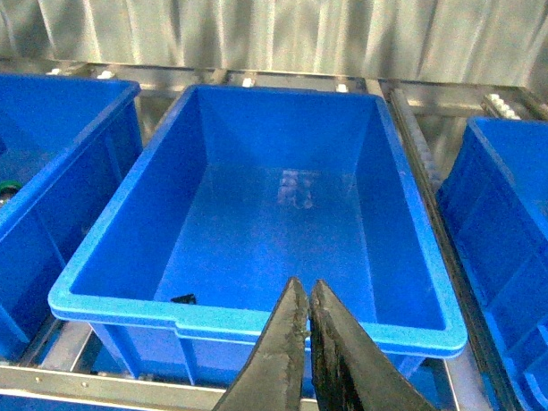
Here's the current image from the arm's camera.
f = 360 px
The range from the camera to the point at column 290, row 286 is 3.6 in.
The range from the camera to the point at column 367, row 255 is 22.3 in.
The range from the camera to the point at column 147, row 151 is 18.8 in.
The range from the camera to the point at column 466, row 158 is 22.8 in.
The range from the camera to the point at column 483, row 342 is 16.2 in.
